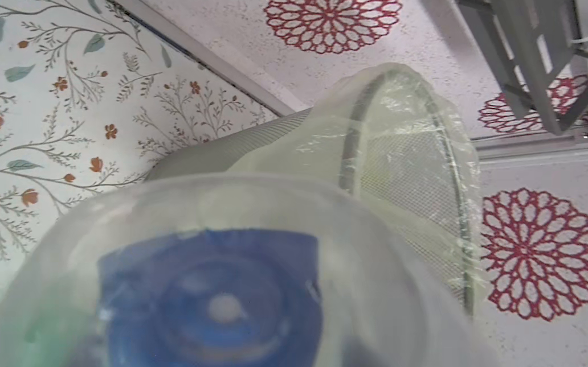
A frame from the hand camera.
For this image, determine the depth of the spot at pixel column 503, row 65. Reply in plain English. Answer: About 16 in.
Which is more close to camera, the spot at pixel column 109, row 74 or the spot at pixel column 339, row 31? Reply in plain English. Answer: The spot at pixel column 109, row 74 is the nearer one.
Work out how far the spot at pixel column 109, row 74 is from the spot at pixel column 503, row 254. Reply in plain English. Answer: About 28 in apart.
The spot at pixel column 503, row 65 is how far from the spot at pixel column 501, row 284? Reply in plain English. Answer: Around 19 in, point to point.
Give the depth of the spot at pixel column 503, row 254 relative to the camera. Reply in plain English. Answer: The spot at pixel column 503, row 254 sits about 30 in away.
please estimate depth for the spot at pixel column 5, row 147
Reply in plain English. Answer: Roughly 12 in.
